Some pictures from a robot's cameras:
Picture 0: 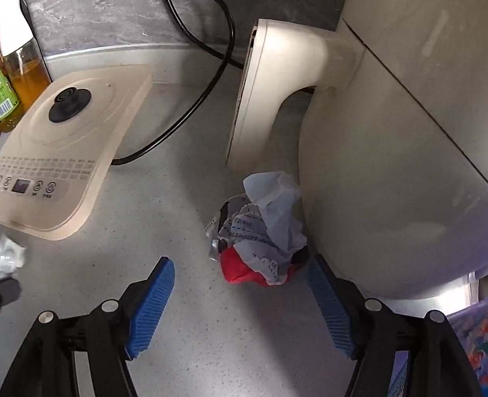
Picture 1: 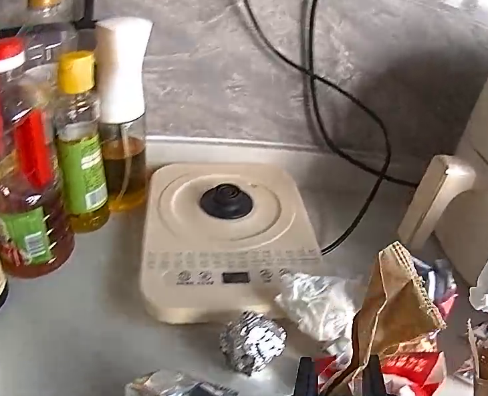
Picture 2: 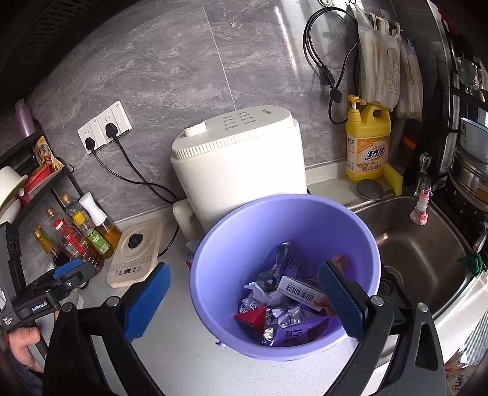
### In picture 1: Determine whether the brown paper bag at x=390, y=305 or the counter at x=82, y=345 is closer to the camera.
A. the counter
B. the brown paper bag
B

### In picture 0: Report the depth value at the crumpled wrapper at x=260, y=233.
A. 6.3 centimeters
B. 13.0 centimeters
B

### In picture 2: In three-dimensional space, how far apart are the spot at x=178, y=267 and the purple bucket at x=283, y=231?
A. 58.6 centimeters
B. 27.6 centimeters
B

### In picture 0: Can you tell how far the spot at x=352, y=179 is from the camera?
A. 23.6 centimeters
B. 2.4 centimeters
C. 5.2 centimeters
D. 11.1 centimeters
D

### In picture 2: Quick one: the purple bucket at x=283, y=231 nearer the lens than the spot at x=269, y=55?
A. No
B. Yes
B

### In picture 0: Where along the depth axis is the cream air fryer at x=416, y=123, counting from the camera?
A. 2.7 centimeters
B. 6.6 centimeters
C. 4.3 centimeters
B

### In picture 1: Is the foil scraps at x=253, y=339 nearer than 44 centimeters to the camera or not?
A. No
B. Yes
B

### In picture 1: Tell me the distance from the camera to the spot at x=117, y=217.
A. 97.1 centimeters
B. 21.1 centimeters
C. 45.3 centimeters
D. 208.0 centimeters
C

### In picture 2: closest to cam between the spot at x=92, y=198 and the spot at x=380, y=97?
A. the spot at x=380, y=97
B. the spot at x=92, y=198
A

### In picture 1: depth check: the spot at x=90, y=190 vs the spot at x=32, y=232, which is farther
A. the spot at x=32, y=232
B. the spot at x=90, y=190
B

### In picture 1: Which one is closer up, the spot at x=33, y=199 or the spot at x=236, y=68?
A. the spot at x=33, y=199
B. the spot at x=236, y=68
A

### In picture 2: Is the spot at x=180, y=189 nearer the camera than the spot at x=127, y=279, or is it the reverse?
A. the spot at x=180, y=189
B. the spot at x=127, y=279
B

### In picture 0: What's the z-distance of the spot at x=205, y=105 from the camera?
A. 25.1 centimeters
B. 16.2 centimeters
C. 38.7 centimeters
A

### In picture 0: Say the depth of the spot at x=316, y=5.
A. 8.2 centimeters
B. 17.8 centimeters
B

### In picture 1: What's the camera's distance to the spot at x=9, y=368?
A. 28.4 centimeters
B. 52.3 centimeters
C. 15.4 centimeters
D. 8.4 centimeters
A

